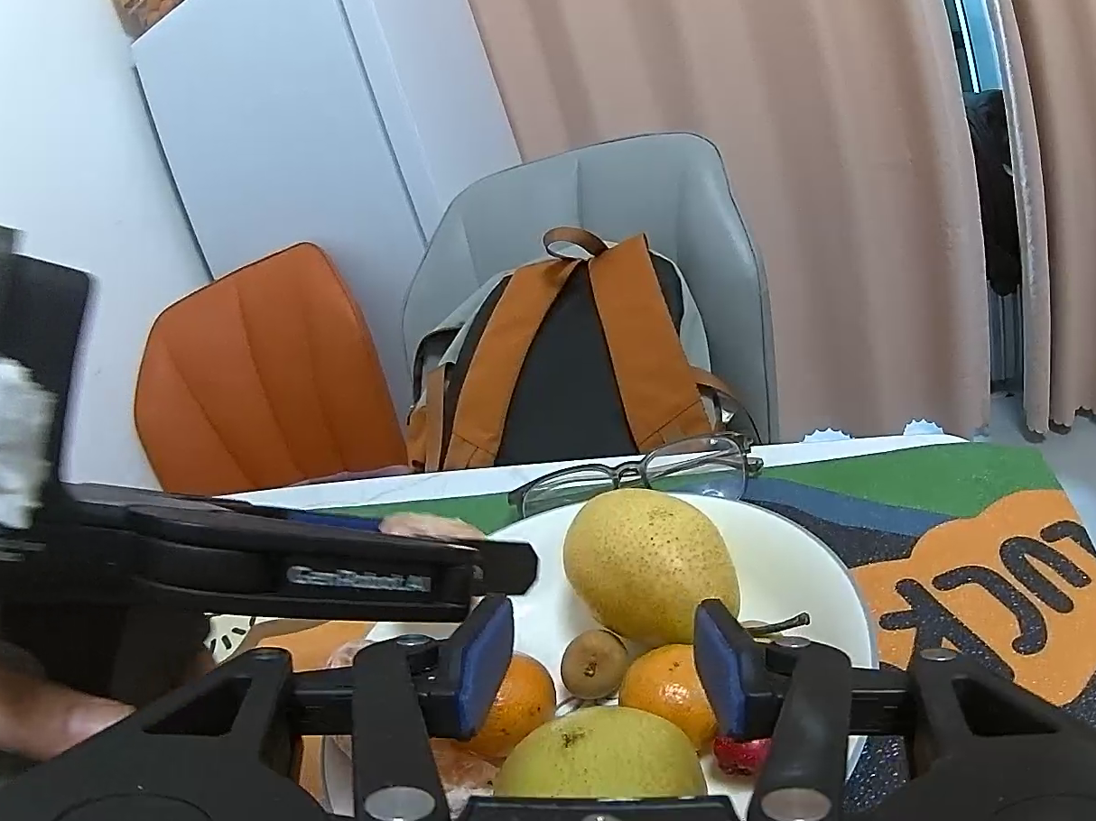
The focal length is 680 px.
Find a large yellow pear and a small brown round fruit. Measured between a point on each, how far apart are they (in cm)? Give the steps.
Large yellow pear: at (643, 556), depth ~ 24.4 cm
Small brown round fruit: at (592, 666), depth ~ 23.5 cm
Gap in the image plane ~ 4.3 cm
Depth gap = 24.4 - 23.5 = 0.9 cm
Straight-line distance = sqrt(gap in the image plane**2 + depth gap**2) = sqrt(4.3**2 + 0.9**2) = 4.4 cm
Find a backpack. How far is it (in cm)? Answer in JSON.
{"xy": [568, 360], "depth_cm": 66.7}
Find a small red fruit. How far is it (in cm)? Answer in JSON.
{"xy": [743, 760], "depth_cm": 19.4}
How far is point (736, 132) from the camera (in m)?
1.24
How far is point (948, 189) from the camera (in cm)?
117.1
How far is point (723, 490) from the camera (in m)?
0.35
